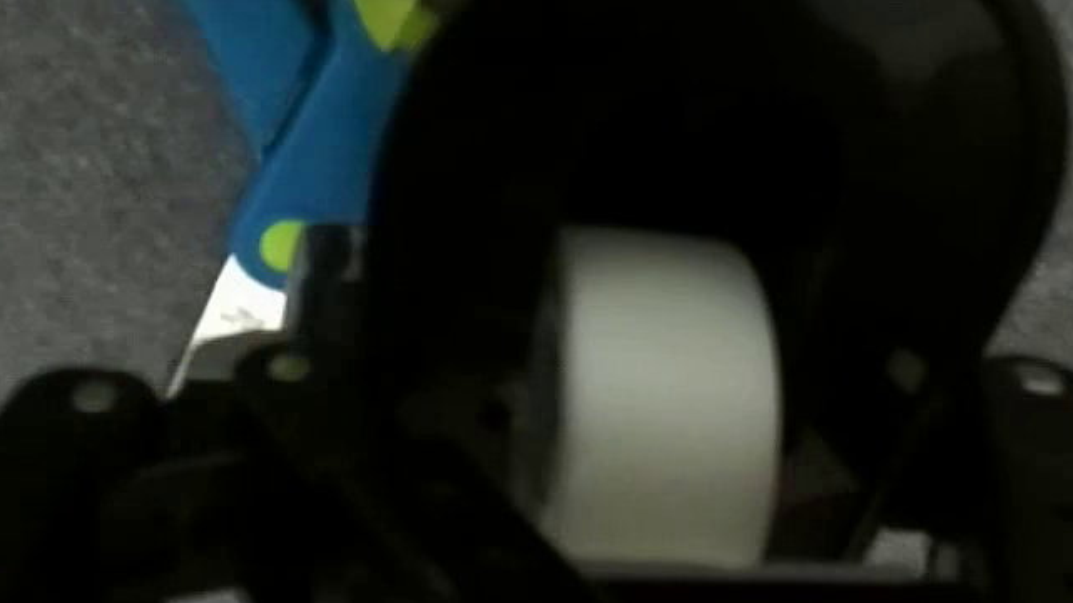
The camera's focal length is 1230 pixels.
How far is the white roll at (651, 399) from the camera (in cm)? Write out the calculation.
True span ≈ 2.2 cm
Opposite edges: (555, 391), (783, 412)
Span in the image = √((783 - 555)² + (412 - 391)²) = 229 px
Depth = focal length · true span / span in the image = 1230 · 2.2 / 229 = 11.8 cm
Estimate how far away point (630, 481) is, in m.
0.115
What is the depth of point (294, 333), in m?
0.135
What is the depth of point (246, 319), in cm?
21.9
